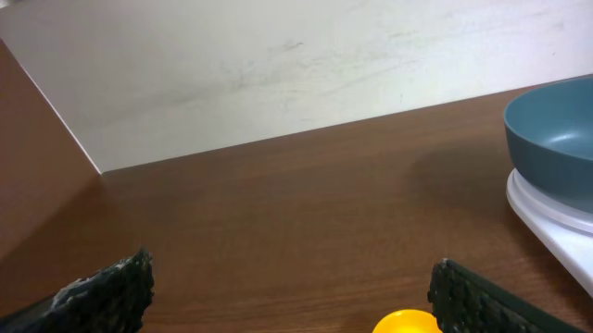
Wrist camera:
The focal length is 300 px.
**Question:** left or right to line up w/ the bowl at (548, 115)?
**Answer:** right

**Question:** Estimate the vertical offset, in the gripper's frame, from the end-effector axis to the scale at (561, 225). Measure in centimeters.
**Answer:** 8.7 centimeters down

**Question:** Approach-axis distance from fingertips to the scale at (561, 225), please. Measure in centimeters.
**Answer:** 13.9 centimeters

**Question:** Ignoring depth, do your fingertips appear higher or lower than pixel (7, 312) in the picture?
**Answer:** higher

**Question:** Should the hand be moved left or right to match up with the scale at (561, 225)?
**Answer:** right

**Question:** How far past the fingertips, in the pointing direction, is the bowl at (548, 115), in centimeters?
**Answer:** 23.9 centimeters

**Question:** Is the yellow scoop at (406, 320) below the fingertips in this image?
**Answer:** yes

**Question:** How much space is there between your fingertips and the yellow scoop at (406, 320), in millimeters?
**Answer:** 158 millimeters

